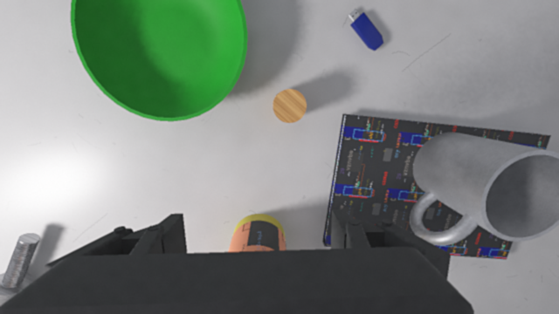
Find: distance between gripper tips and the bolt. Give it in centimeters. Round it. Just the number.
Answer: 28
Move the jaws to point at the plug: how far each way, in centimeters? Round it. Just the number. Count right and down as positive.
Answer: [9, -13]
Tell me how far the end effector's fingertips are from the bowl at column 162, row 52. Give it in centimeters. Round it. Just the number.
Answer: 18
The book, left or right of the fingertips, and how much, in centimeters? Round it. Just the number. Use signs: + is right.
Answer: 13
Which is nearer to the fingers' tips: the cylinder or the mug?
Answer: cylinder
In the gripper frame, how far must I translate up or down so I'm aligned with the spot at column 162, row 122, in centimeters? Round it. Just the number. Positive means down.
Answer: -5
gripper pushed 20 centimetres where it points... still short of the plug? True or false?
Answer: False
